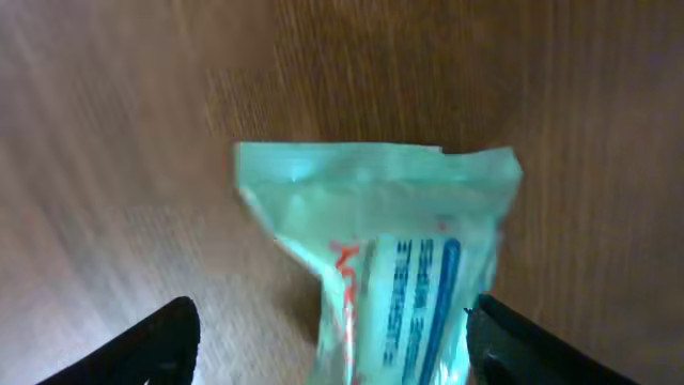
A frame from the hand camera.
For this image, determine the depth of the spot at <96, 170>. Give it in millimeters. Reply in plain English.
Measured from the camera, the spot at <96, 170> is 110 millimeters away.
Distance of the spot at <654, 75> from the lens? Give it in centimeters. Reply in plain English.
Seen from the camera, the spot at <654, 75> lies at a depth of 13.2 centimeters.
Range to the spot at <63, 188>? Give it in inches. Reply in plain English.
From the lens, the spot at <63, 188> is about 4.3 inches away.
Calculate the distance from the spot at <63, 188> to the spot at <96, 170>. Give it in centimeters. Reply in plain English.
The vector from the spot at <63, 188> to the spot at <96, 170> has a length of 1.2 centimeters.
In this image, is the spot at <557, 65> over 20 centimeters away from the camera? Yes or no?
No.
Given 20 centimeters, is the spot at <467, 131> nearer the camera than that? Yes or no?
Yes.
